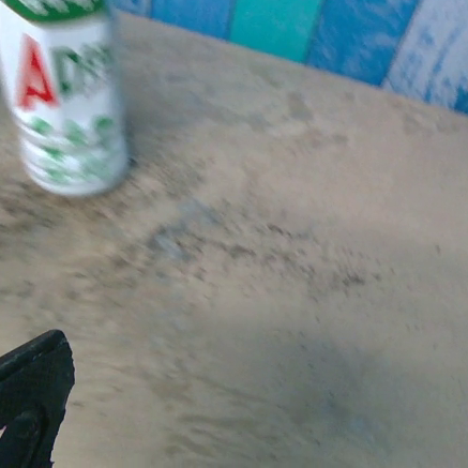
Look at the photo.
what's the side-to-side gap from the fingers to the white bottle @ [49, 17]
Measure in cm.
10.6cm to the left
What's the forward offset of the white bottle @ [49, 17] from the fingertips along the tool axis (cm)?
about 14.2cm
